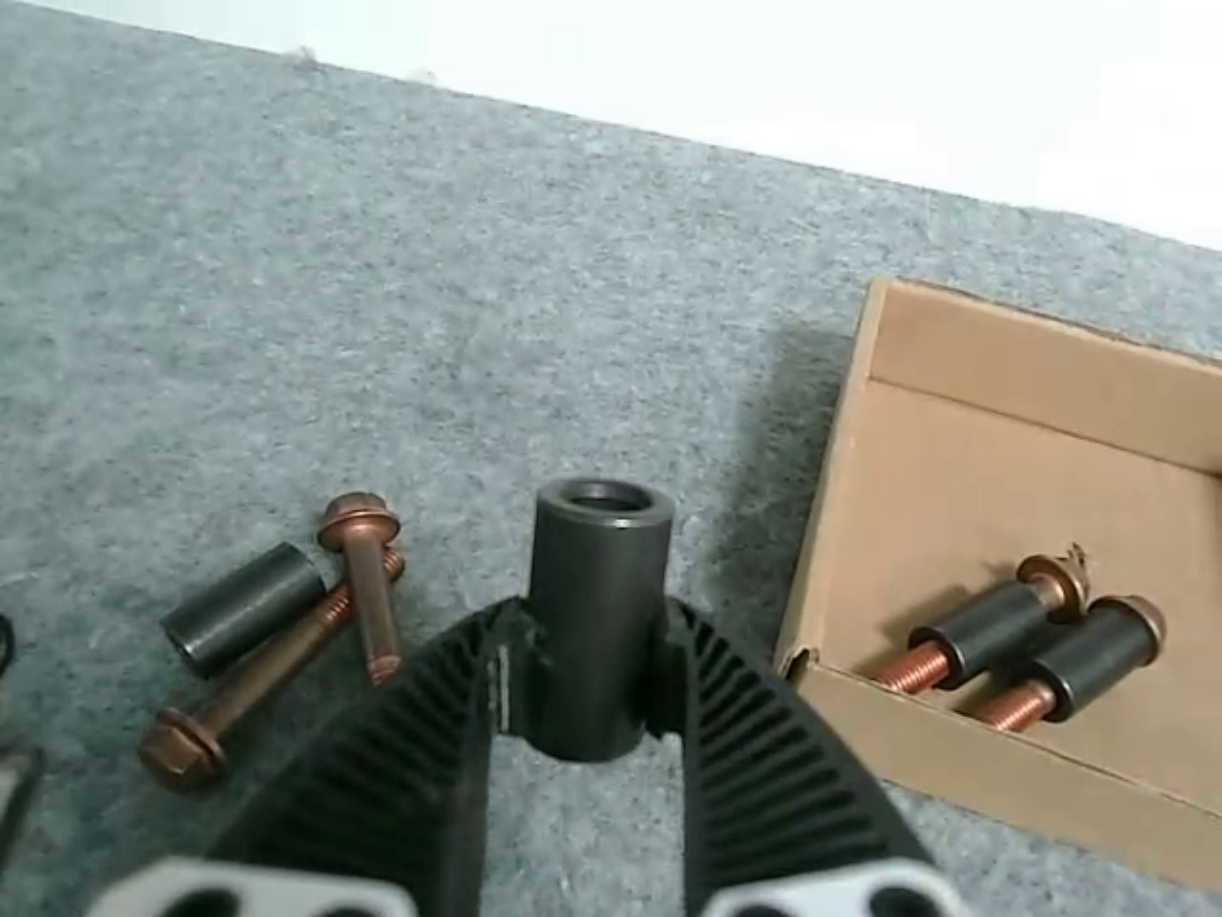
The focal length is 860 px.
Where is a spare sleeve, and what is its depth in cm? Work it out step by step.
Position in the image: (243, 606)
Opposite edges: (224, 578), (266, 636)
Span in pixels = sqrt((266 - 224)**2 + (636 - 578)**2) = 72 px
Real span ~ 1.8 cm
Depth = focal length * real span / span in pixels = 860 * 1.8 / 72 = 21.5 cm
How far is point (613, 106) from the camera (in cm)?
42.2
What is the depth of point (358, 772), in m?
0.088
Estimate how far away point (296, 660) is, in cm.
20.2
